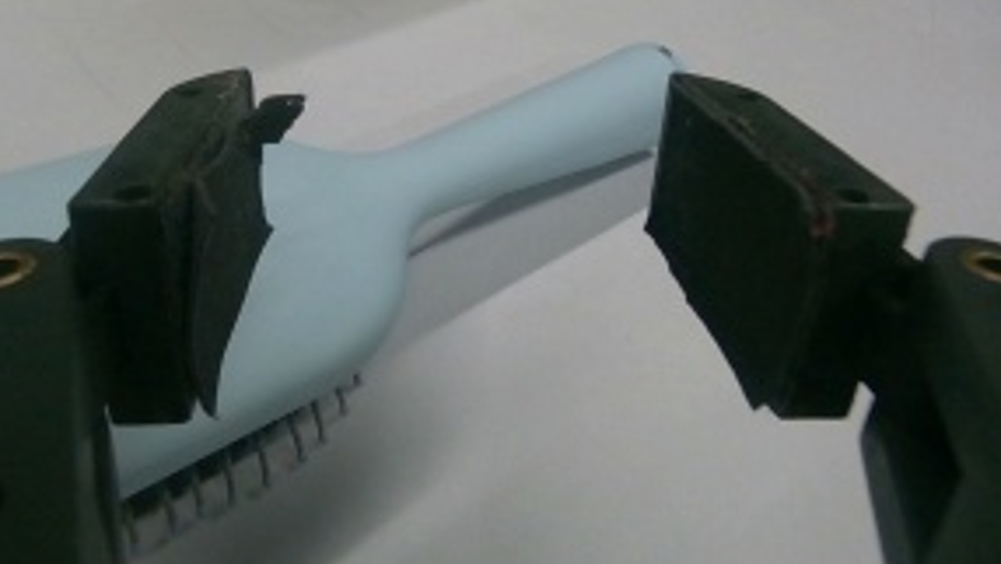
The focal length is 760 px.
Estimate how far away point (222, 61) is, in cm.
24.0
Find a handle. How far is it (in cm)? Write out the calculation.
Pixel: (582, 120)
Opposite edges: (524, 97), (556, 178)
Size in the image = √((556 − 524)² + (178 − 97)²) = 87 px
True size ≈ 2.2 cm
Distance = focal length × true size ÷ size in the image = 760 × 2.2 ÷ 87 = 19.2 cm
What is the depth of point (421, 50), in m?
0.256
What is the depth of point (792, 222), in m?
0.079
